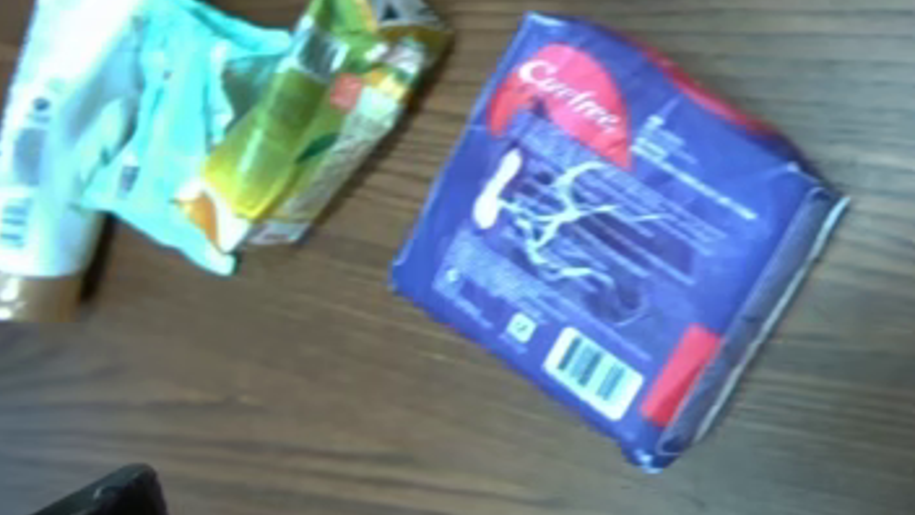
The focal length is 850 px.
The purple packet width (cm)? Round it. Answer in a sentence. The purple packet is roughly 13 cm across.
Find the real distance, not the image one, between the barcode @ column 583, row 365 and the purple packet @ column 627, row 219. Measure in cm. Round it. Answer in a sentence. The vector from the barcode @ column 583, row 365 to the purple packet @ column 627, row 219 has a length of 5 cm.
